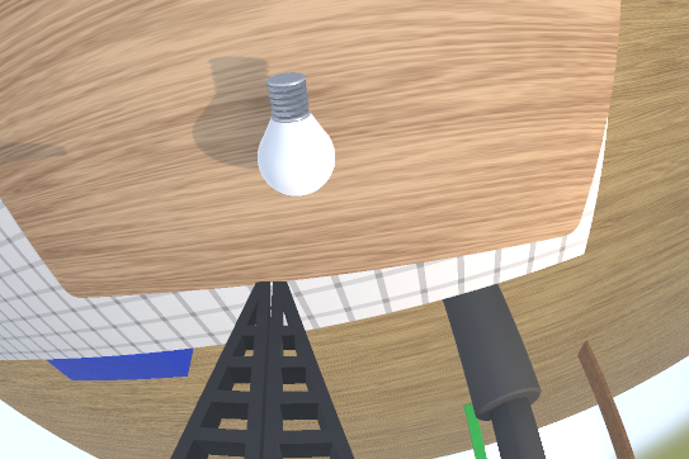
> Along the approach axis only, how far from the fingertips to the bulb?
About 2.3 inches.
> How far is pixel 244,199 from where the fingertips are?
About 3.7 inches.
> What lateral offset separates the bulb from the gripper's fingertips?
Right 0.3 inches.
